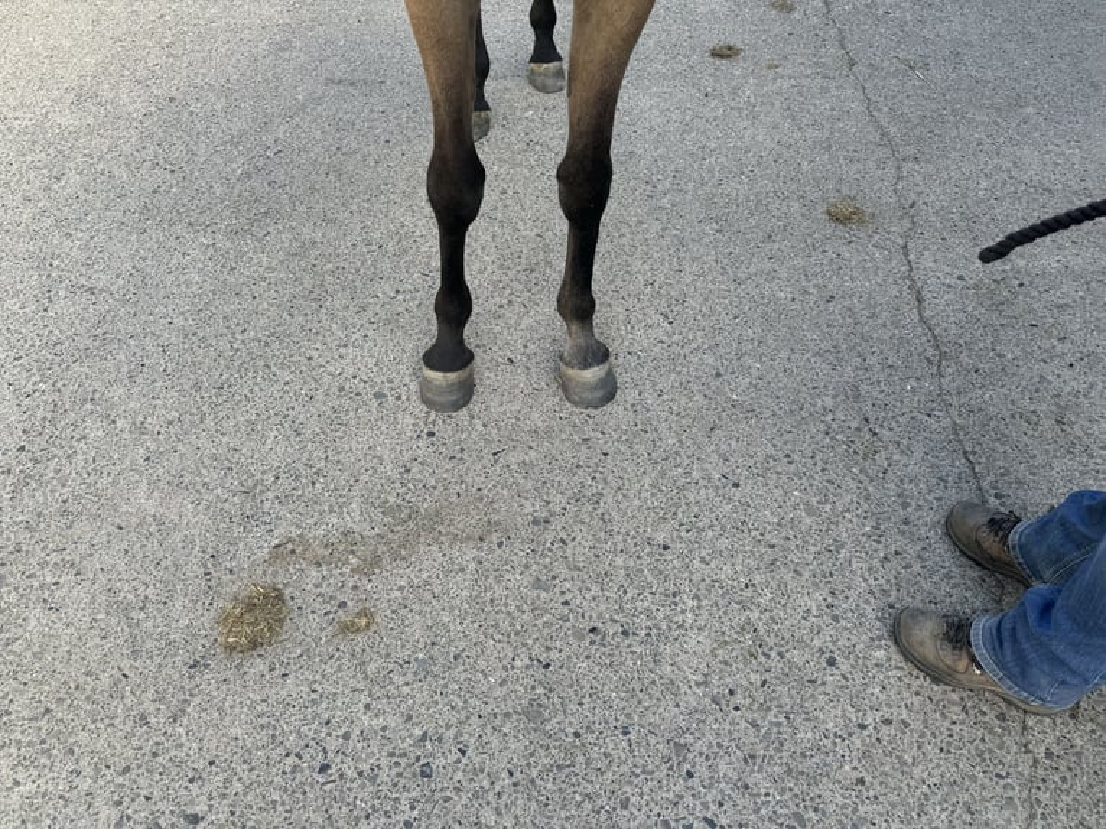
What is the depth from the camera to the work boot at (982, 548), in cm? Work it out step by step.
Edges: (952, 506), (1025, 587)
Physical size across the line of sight ≈ 25.3 cm
Size in pixels = √((1025 - 952)² + (587 - 506)²) = 109 px
Focal length ≈ 850 px
Distance = focal length · physical size / size in pixels = 850 · 25.3 / 109 = 197.3 cm
